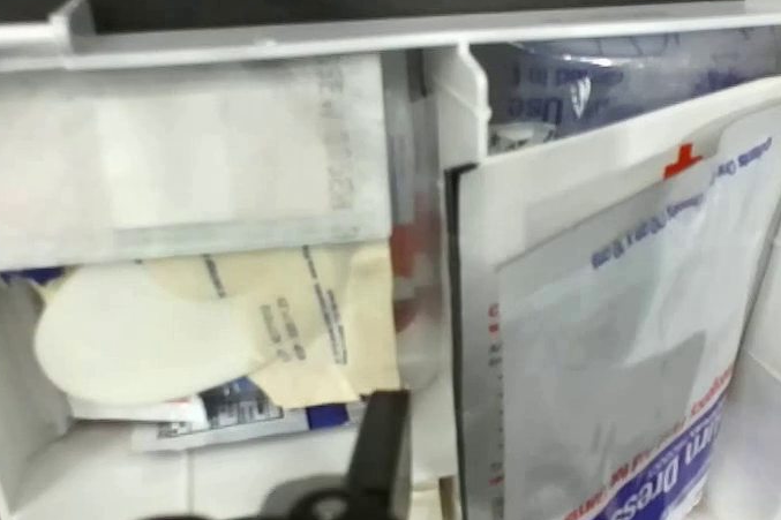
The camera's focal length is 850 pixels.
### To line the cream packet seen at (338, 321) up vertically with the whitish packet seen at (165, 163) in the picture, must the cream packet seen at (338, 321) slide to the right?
no

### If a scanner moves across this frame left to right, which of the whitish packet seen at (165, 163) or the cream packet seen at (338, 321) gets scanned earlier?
the whitish packet

